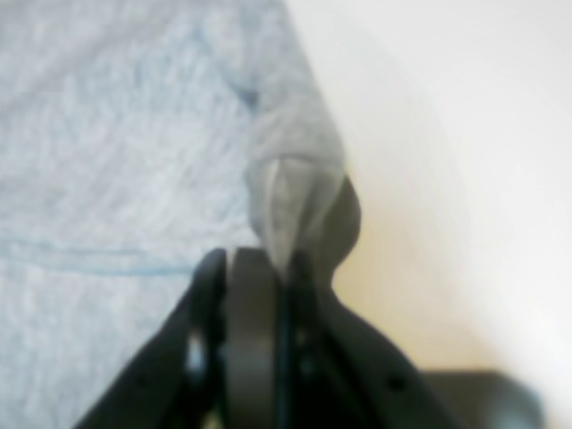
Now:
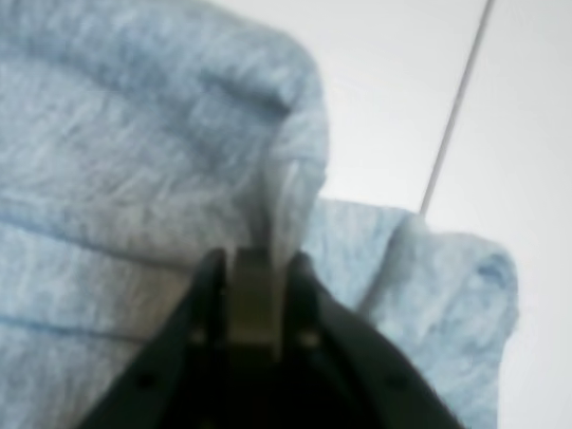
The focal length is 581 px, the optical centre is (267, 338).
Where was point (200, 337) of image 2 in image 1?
on the gripper
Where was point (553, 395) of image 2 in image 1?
out of view
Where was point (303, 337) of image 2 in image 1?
on the gripper
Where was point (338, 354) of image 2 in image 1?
on the gripper
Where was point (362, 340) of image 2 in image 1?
on the gripper
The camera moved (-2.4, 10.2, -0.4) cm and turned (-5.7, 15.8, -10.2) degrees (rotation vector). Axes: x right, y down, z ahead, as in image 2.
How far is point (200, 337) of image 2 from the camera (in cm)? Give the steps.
Match in image 1: it moves with the camera, so can't triangulate
Depth ≈ 9.3 cm
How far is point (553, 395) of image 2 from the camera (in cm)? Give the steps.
Match in image 1: out of view, so can't triangulate
Depth ≈ 13.8 cm
